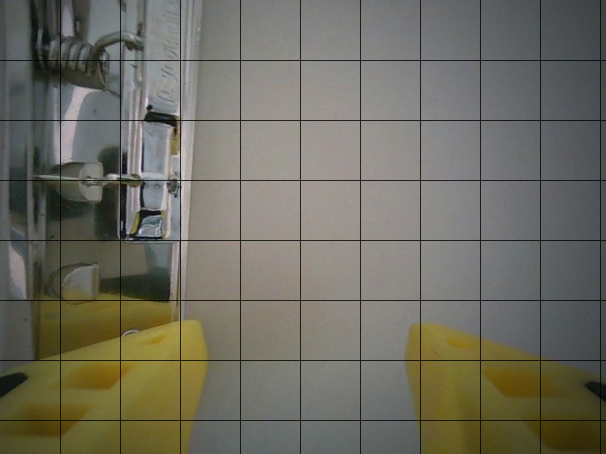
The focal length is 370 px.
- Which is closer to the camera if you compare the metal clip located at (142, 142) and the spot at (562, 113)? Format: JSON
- {"value": "metal clip located at (142, 142)"}
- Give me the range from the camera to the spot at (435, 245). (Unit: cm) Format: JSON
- {"value_cm": 12.1}
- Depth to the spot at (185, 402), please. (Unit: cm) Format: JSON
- {"value_cm": 8.0}
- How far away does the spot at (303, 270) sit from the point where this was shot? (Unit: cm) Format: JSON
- {"value_cm": 10.3}
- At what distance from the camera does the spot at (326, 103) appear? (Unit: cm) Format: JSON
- {"value_cm": 10.4}
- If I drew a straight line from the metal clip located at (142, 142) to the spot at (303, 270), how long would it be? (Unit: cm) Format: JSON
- {"value_cm": 5.2}
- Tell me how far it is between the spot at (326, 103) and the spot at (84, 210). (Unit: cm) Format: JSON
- {"value_cm": 6.7}
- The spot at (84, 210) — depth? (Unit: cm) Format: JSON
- {"value_cm": 8.3}
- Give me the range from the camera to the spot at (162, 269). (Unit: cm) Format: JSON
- {"value_cm": 8.8}
